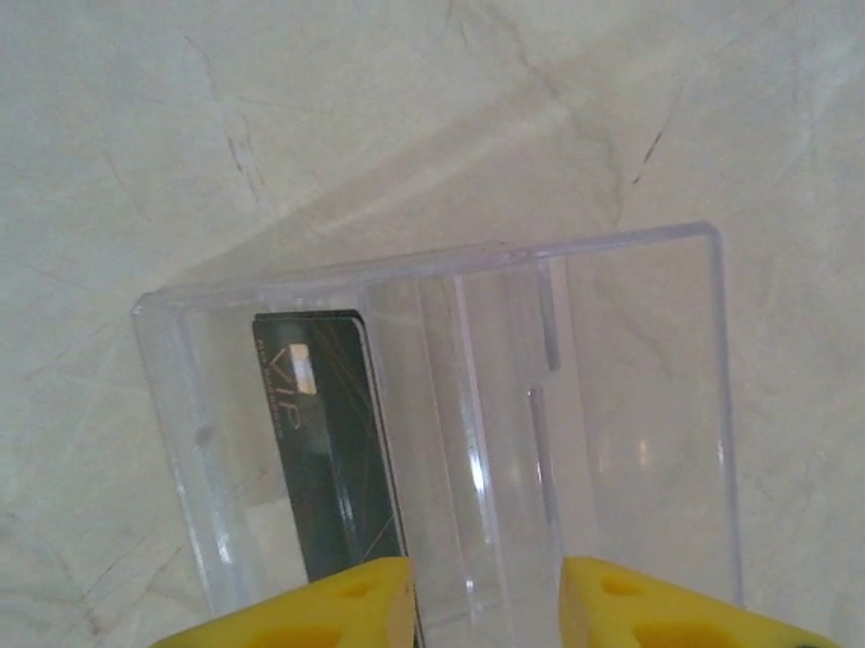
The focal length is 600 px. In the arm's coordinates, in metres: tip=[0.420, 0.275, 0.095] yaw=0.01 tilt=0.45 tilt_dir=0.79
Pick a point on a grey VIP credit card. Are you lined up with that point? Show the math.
Grey VIP credit card: pixel (341, 445)
Spot straight below the gripper: (394, 454)
Offset right in the picture ≈ -0.019 m
Offset up in the picture ≈ 0.018 m
Picture right, in the arm's axes = (cos(yaw), sin(yaw)) = (cos(0.01), sin(0.01)) = (1.000, 0.010)
Picture up, in the arm's axes = (-sin(yaw), cos(yaw)) = (-0.010, 1.000)
Move = offset right · picture right + offset up · picture up = -0.019 · (1.000, 0.010) + 0.018 · (-0.010, 1.000) = (-0.019, 0.018) m
Goal = tip + move = (0.420, 0.275) + (-0.019, 0.018) = (0.401, 0.293) m
Length of the move = √((-0.019)² + 0.018²) = 0.026 m
Lined up (within 0.02 m)? 0.026 ≥ 0.02, so no
